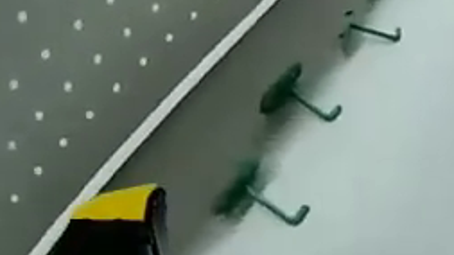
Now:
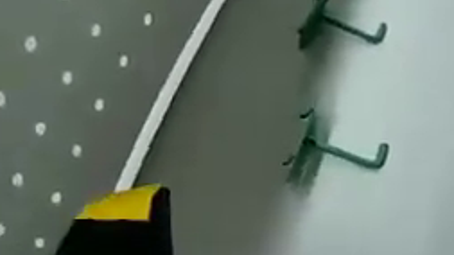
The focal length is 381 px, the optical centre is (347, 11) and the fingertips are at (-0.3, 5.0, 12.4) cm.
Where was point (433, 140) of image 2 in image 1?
[362, 205]
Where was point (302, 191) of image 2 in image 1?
[228, 226]
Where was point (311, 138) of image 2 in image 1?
[247, 187]
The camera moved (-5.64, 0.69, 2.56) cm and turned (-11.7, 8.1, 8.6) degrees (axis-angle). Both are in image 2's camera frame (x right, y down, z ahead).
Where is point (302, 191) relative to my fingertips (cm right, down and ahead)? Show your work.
In image 1: (228, 226)
Lens distortion: too large to triangulate
Depth ≈ 17.1 cm
Right of the camera ≈ -2.2 cm
Down from the camera ≈ 8.8 cm
From the fingertips = (right, down, depth) - fingertips = (-2.2, 8.8, 17.1) - (-0.3, 5.0, 12.4) = (-1.9, 3.8, 4.7) cm
Between the fingers? no
